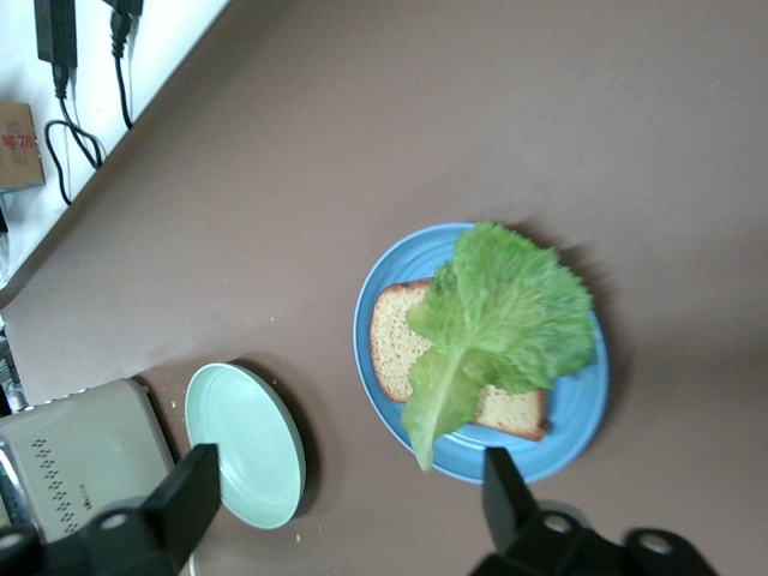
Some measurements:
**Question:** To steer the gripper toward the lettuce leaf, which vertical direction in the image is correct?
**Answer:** Up.

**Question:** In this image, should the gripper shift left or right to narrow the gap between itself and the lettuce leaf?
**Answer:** Right.

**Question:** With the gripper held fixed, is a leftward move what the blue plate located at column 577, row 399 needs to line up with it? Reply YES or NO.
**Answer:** YES.

